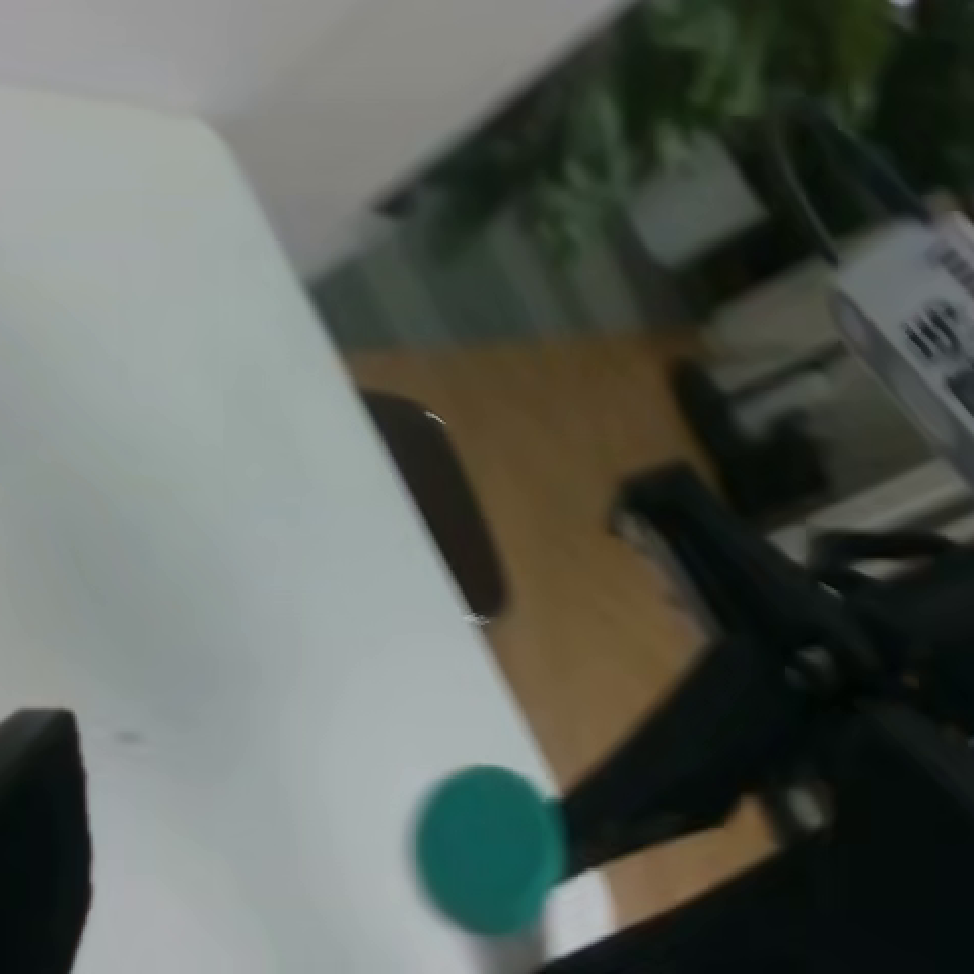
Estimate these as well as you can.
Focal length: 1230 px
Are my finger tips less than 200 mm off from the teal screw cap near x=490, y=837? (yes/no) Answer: Yes
